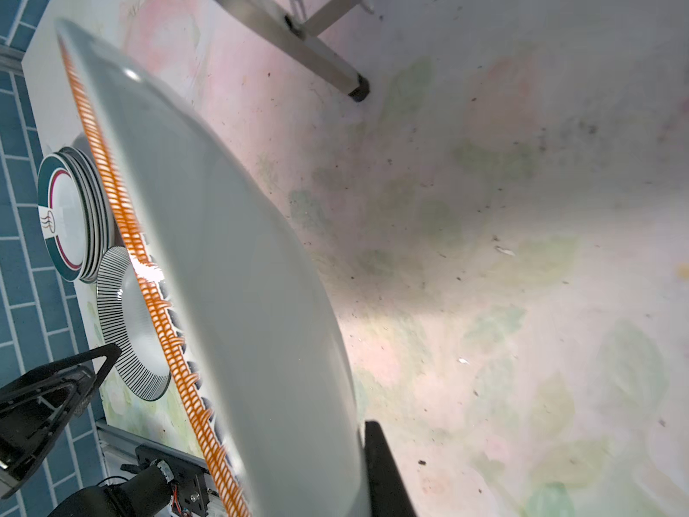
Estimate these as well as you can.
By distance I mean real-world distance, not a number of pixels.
straight-line distance the spot at column 325, row 454 to the spot at column 560, row 158: 19 cm
range to the spot at column 358, row 501: 6 cm
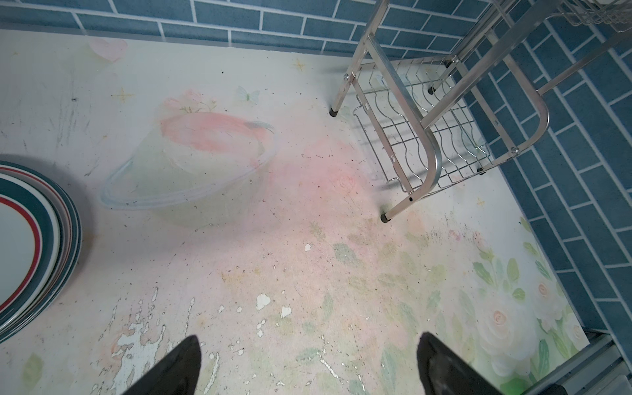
straight-line distance the spot at column 178, row 327 to the spot at column 306, row 76: 47 cm
range to the spot at column 349, row 146: 43 cm
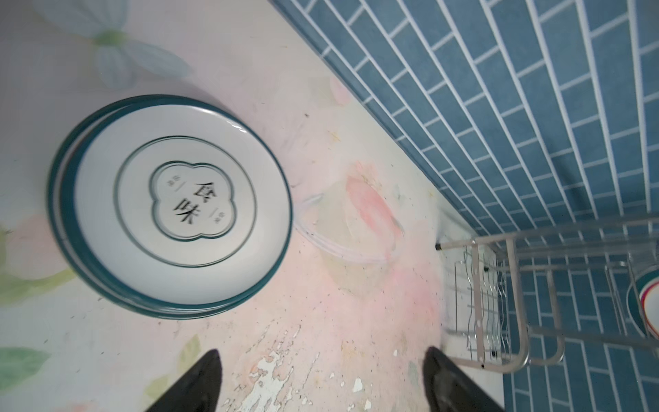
straight-line distance the spot at column 512, row 205 to the spot at column 535, row 104: 31 cm
range to the spot at column 209, row 79: 28 cm
